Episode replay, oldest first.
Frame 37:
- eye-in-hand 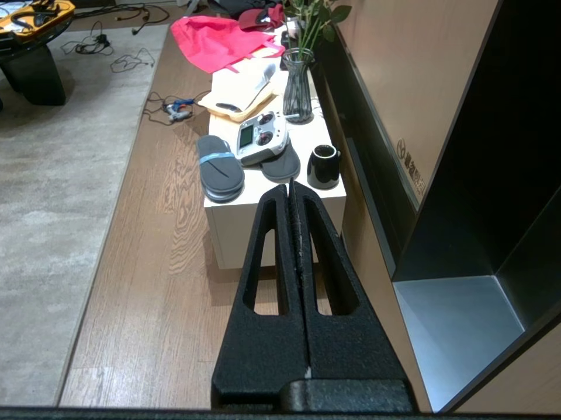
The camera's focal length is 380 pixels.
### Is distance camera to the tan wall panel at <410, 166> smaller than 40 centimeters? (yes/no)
no

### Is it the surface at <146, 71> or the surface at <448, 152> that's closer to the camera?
surface at <448, 152>

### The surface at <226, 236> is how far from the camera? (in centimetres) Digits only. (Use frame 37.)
107.8

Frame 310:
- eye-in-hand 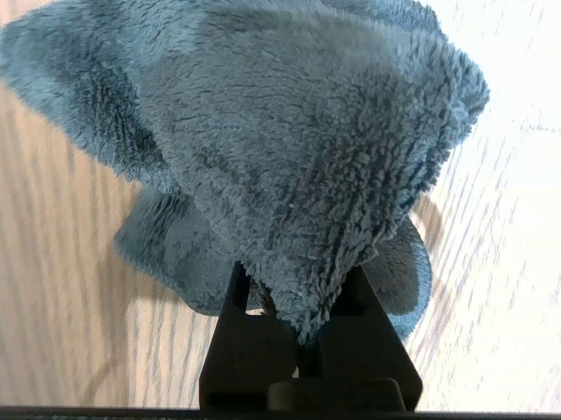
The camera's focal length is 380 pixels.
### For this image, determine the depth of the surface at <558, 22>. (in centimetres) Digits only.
15.3

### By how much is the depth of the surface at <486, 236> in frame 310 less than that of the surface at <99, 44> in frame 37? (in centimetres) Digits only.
235.7

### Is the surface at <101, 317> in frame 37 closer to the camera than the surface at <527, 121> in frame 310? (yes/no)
no

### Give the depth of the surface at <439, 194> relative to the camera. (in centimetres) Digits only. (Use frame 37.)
69.1

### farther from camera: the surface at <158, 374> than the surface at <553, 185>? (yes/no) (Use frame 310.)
yes

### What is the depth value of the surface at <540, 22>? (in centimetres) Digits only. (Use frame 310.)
15.2

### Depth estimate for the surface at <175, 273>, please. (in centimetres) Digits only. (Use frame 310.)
15.1

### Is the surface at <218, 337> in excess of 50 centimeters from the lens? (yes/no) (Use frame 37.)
yes

